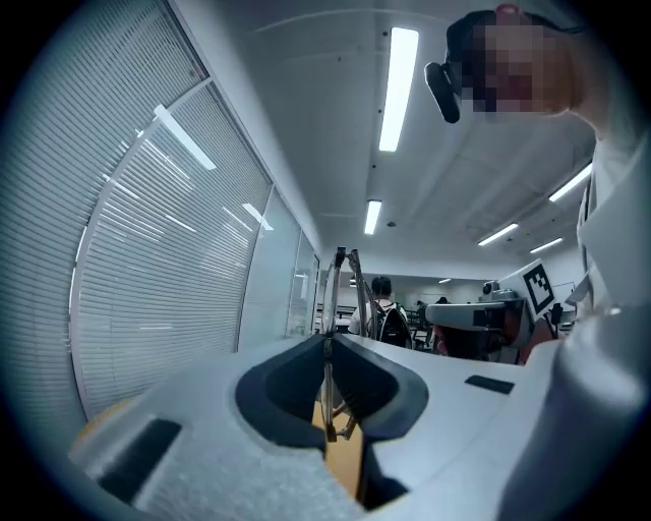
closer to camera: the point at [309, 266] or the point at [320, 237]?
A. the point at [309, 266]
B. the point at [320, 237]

A. the point at [309, 266]

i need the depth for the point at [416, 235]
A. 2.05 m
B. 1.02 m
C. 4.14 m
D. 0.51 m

C. 4.14 m

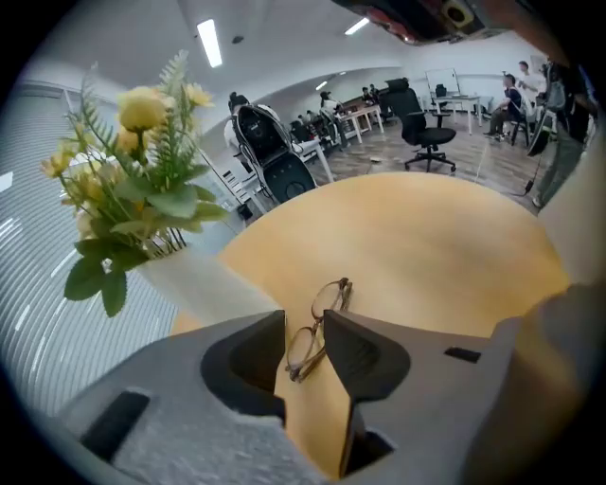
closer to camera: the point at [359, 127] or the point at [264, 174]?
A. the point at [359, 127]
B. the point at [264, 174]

B. the point at [264, 174]

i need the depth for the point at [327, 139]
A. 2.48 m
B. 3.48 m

B. 3.48 m

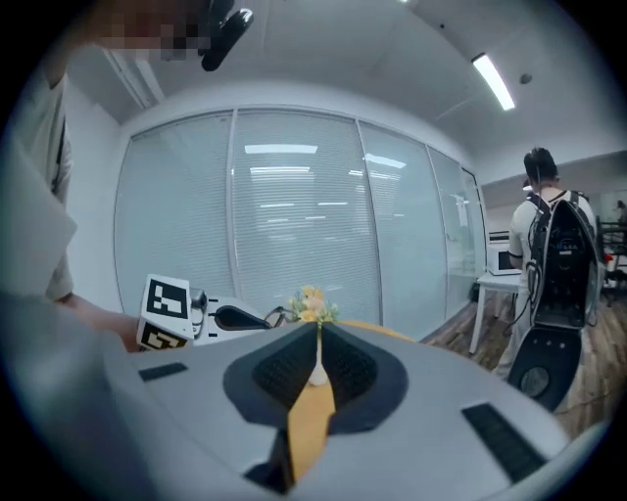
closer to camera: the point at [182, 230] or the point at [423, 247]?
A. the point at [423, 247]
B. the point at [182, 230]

B. the point at [182, 230]

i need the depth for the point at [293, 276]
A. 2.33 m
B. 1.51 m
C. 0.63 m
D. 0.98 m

D. 0.98 m

